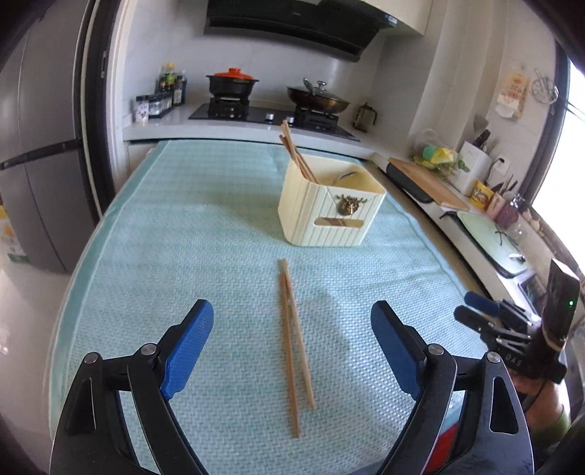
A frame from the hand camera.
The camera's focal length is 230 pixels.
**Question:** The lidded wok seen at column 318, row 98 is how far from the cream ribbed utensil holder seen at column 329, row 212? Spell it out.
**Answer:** seventy-six centimetres

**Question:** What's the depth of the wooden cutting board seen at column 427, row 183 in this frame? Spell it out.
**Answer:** sixty-seven centimetres

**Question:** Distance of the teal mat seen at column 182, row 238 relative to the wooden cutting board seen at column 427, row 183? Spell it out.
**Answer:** seventy-six centimetres

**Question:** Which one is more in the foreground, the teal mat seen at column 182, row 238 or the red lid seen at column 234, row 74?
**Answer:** the teal mat

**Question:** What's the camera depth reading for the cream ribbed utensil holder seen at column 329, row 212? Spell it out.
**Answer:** thirty-six centimetres

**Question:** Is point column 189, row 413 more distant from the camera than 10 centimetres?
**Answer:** yep

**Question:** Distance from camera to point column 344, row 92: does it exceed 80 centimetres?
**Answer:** yep

